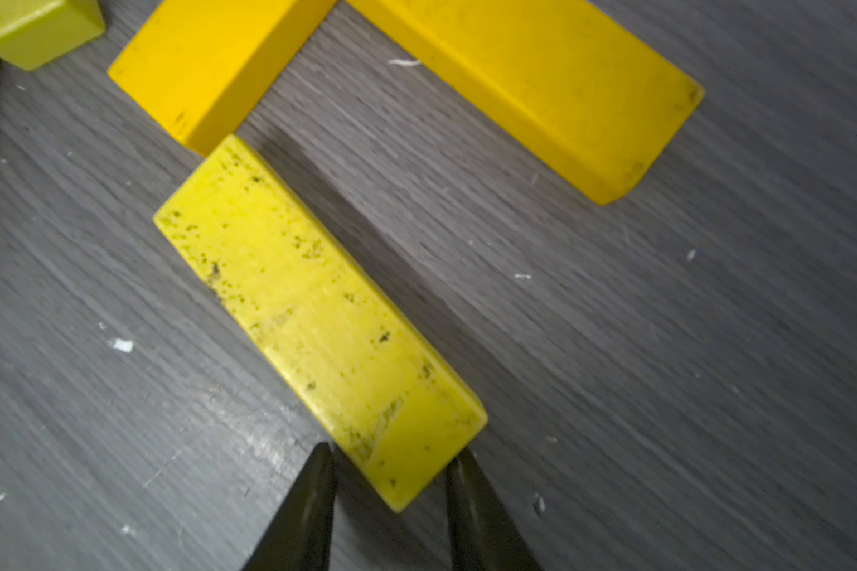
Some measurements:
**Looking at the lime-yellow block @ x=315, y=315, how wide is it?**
~2.9cm.

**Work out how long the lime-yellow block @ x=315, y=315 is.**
~8.6cm.

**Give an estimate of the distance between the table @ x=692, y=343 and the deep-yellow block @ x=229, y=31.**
~13.9cm.

